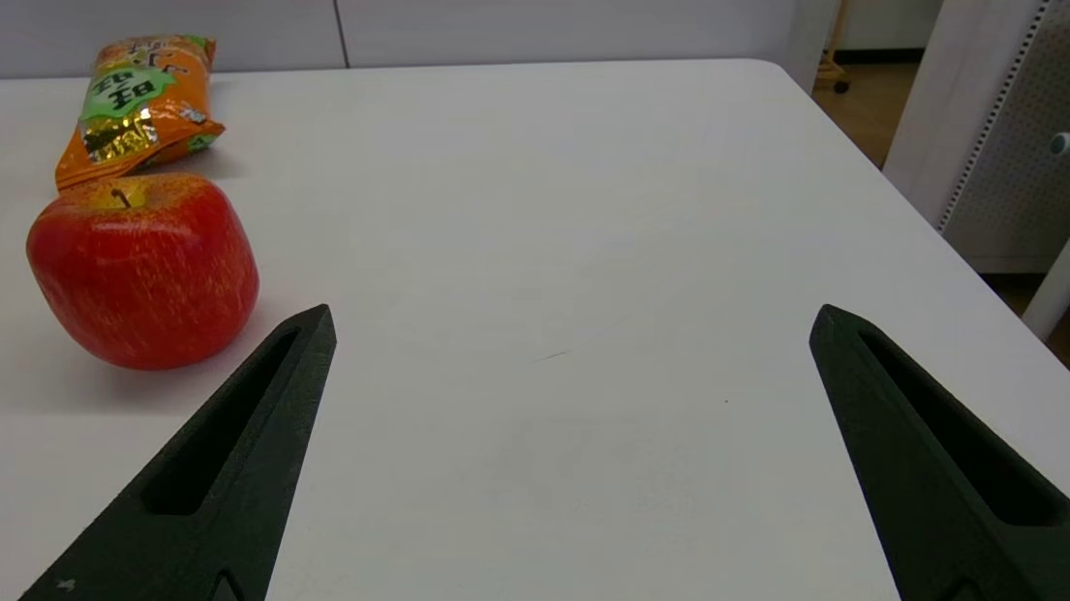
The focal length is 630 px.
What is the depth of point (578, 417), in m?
0.23
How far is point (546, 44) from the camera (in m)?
0.60
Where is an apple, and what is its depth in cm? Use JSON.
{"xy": [138, 253], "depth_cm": 21.3}
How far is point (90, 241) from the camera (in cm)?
20.9
